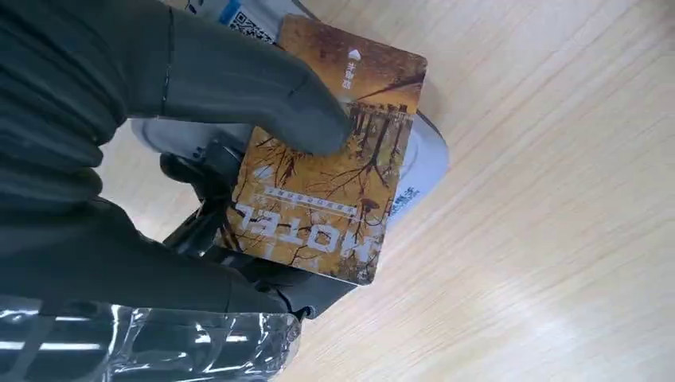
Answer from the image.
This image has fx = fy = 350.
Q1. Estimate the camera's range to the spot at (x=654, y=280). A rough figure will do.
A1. Roughly 19 cm.

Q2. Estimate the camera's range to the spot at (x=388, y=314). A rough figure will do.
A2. Roughly 21 cm.

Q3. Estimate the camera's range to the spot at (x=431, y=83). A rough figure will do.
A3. Roughly 14 cm.

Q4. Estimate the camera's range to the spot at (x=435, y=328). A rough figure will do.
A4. Roughly 22 cm.

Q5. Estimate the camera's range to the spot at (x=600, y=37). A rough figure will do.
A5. Roughly 13 cm.

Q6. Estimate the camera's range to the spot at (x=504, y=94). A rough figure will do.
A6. Roughly 14 cm.

